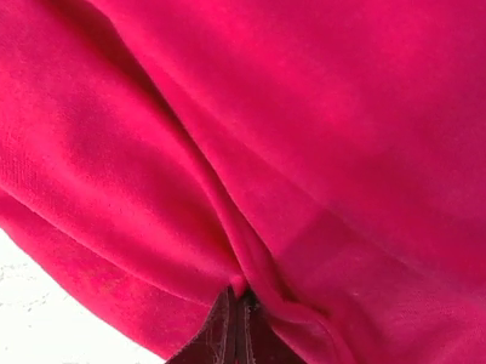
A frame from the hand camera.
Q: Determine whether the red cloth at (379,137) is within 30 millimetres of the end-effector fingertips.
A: no
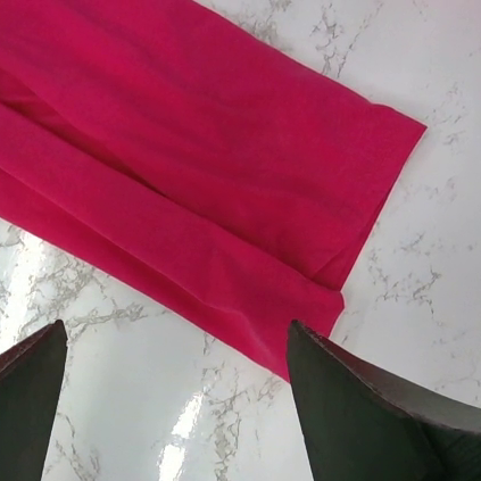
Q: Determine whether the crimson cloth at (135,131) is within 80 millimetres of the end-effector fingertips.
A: no
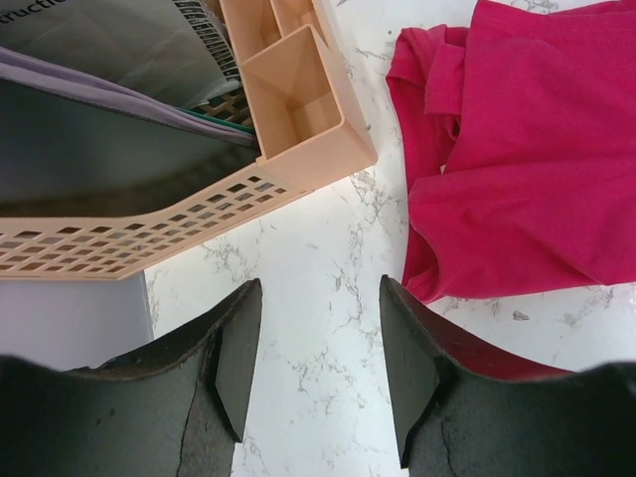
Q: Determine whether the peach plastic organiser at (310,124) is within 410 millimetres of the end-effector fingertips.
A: yes
